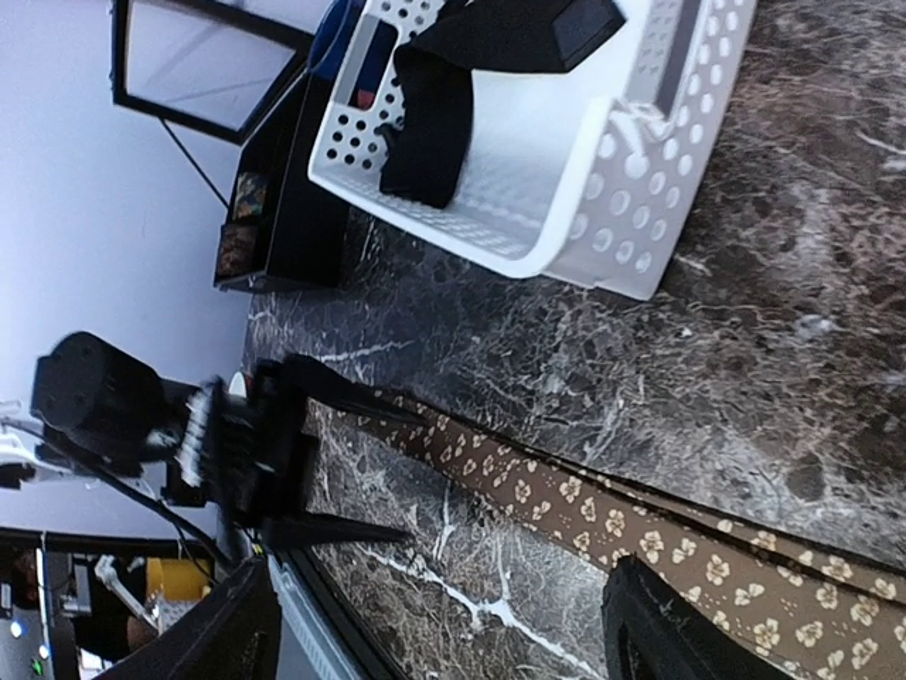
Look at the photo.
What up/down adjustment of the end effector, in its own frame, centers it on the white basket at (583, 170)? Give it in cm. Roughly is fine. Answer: 7 cm up
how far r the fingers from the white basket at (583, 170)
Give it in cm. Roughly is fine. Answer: 12 cm
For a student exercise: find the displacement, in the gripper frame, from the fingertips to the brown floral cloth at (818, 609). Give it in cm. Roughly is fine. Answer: 13 cm to the right, 5 cm down and 0 cm forward
